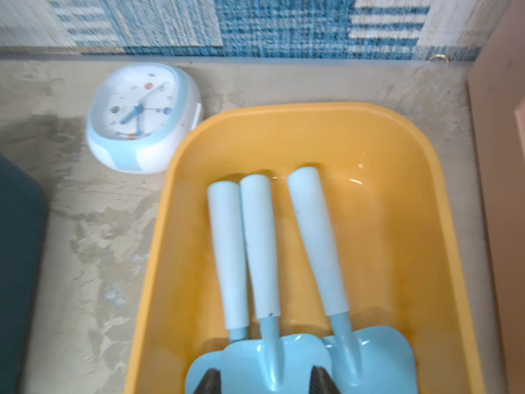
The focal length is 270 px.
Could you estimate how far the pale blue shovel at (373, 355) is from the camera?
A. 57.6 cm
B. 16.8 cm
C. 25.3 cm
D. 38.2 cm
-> B.
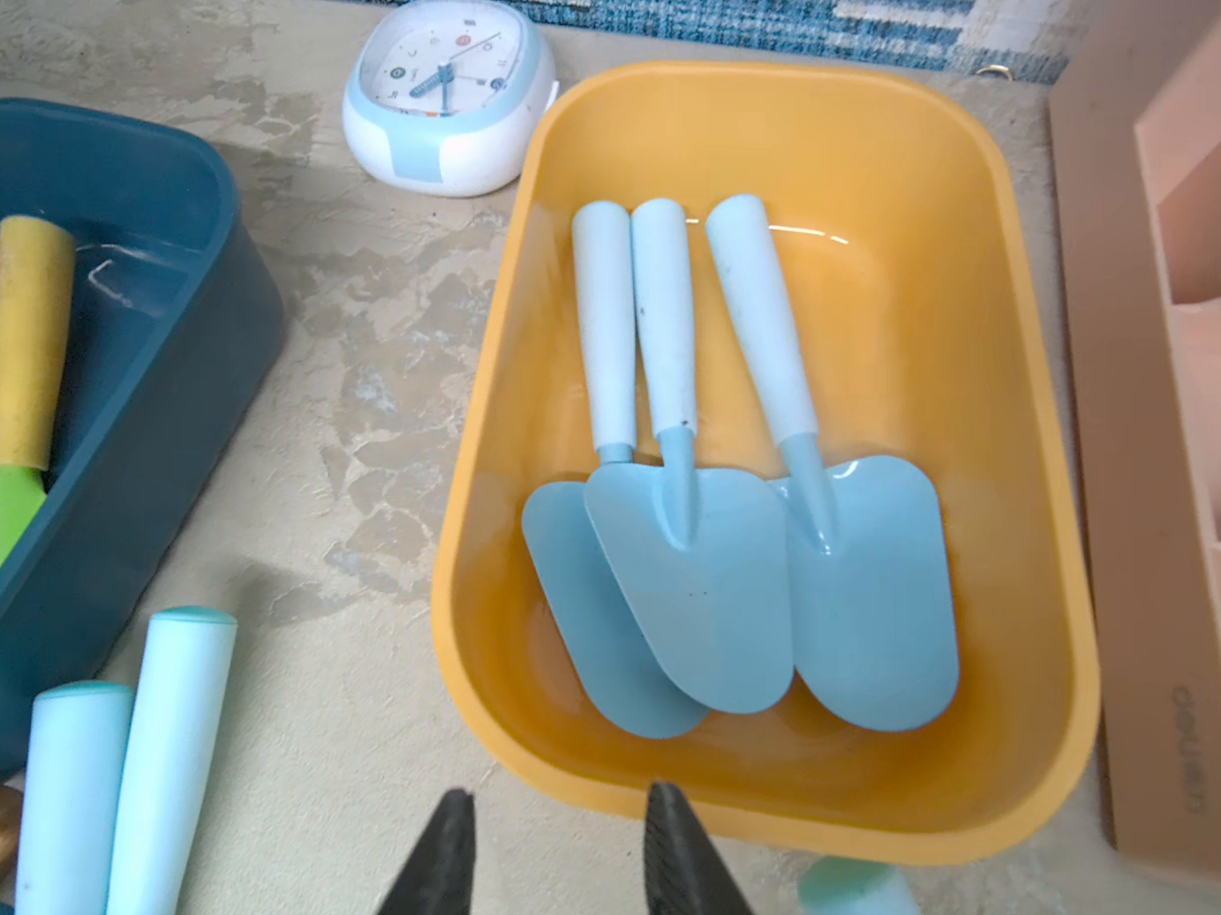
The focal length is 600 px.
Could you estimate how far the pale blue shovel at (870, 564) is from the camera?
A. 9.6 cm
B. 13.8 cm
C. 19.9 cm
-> C.
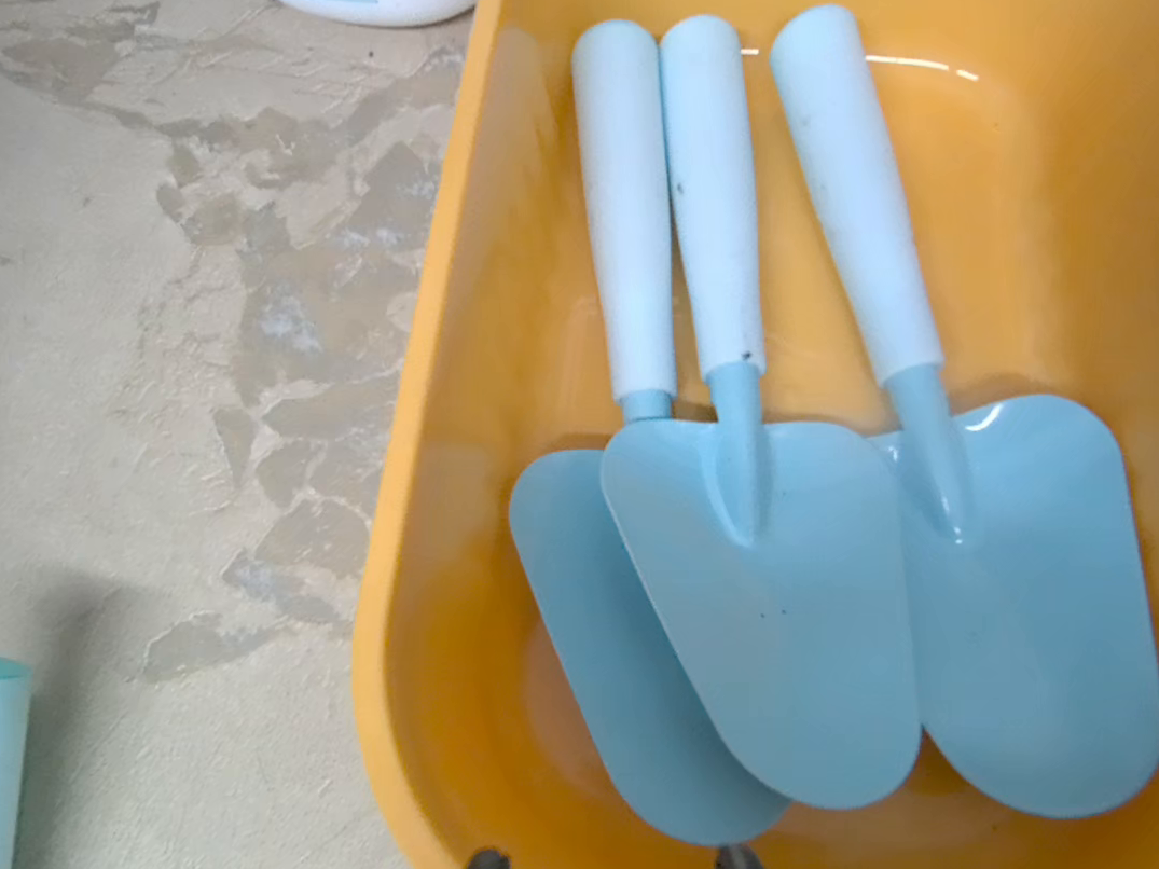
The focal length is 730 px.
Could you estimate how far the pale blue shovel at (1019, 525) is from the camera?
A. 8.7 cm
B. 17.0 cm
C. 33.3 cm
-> B.
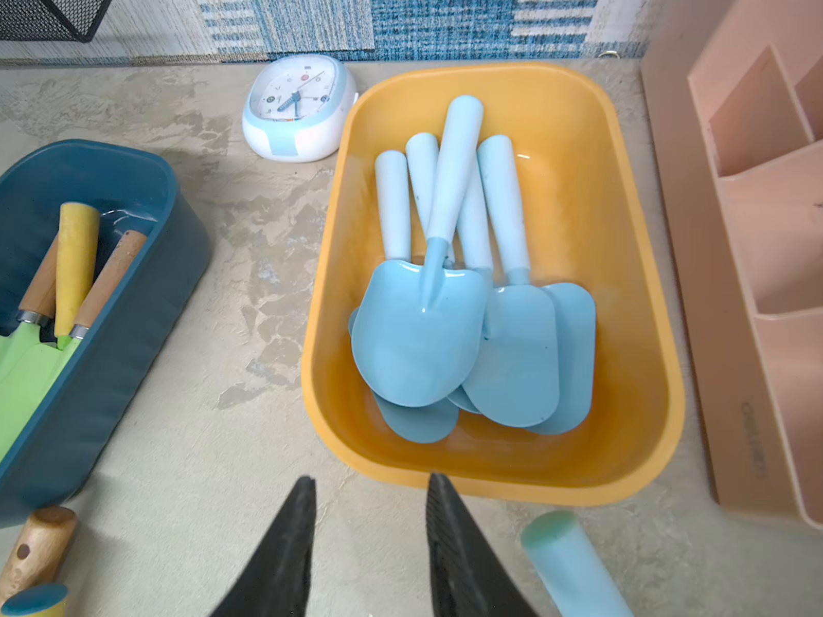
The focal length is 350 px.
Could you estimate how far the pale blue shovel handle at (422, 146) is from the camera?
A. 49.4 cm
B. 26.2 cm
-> B.
